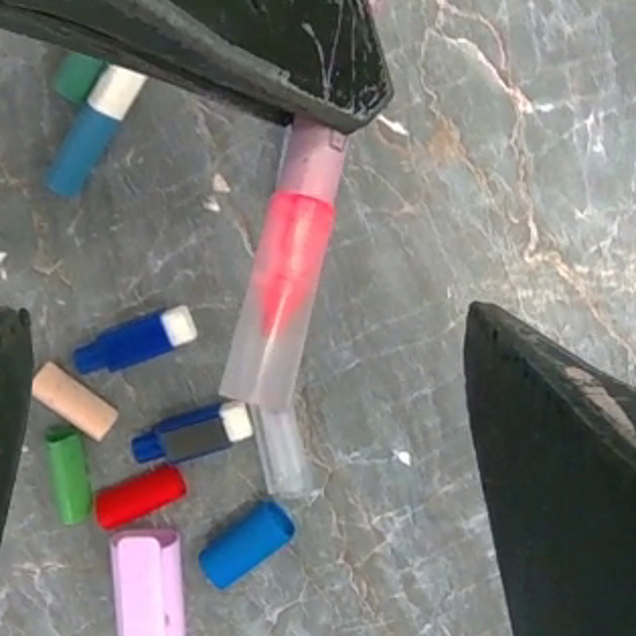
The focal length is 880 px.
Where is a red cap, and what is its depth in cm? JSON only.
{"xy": [132, 499], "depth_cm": 29.5}
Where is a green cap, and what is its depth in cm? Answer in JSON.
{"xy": [73, 493], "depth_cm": 29.5}
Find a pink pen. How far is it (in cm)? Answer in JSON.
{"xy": [270, 335], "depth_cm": 15.6}
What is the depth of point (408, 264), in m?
0.286
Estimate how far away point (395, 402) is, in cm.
29.2
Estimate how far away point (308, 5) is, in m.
0.143
